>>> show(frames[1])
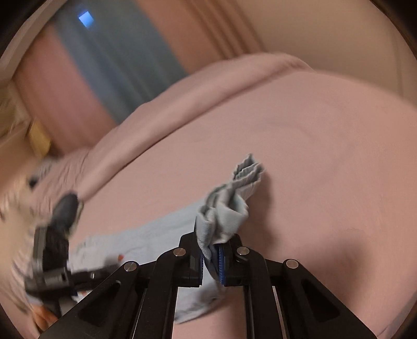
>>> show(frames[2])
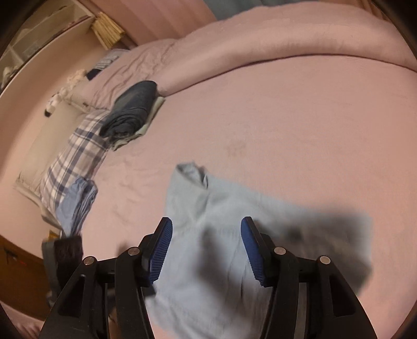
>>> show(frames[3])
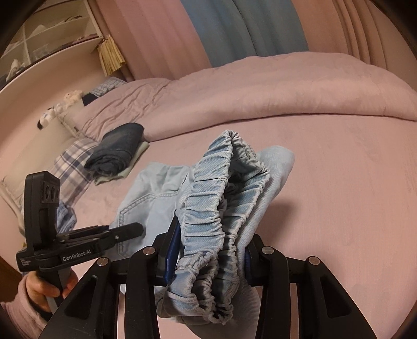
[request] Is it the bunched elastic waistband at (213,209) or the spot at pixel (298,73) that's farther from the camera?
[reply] That's the spot at pixel (298,73).
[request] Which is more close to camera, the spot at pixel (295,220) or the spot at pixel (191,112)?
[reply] The spot at pixel (295,220) is the nearer one.
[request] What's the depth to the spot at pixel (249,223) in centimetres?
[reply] I'd say 9.3 centimetres.
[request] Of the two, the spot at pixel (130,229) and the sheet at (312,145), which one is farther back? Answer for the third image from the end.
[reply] The spot at pixel (130,229) lies farther out.
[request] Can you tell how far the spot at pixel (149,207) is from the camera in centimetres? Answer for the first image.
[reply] Maybe 31.4 centimetres.
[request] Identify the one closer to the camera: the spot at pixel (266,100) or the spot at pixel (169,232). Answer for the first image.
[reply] The closer one is the spot at pixel (169,232).
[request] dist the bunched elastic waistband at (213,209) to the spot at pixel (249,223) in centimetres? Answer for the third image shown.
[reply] approx 2.7 centimetres
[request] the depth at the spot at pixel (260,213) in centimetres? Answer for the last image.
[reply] Close to 9.7 centimetres.
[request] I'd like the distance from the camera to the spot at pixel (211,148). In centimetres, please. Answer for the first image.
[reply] Somewhere near 34.9 centimetres.
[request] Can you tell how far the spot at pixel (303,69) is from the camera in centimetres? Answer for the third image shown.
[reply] 44.8 centimetres or so.
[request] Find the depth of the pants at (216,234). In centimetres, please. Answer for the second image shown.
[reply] The depth is 17.0 centimetres.
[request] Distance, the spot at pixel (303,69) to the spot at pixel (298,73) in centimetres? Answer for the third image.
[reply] The distance is about 8.1 centimetres.
